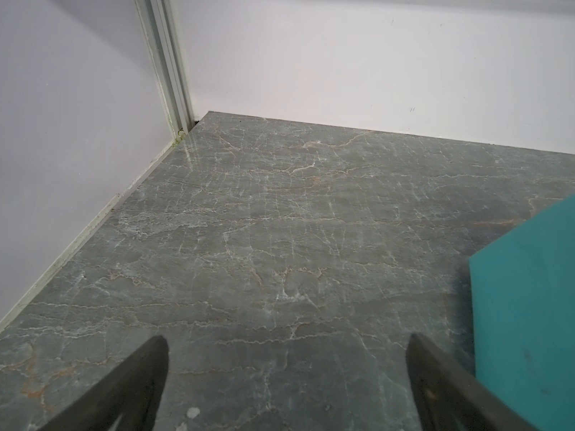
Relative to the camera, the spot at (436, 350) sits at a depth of 3.4 inches.
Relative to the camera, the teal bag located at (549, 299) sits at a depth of 5.5 inches.
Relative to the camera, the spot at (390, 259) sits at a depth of 9.5 inches.
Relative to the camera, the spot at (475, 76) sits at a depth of 14.2 inches.
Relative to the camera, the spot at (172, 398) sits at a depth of 6.3 inches.
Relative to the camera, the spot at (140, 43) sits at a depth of 14.1 inches.
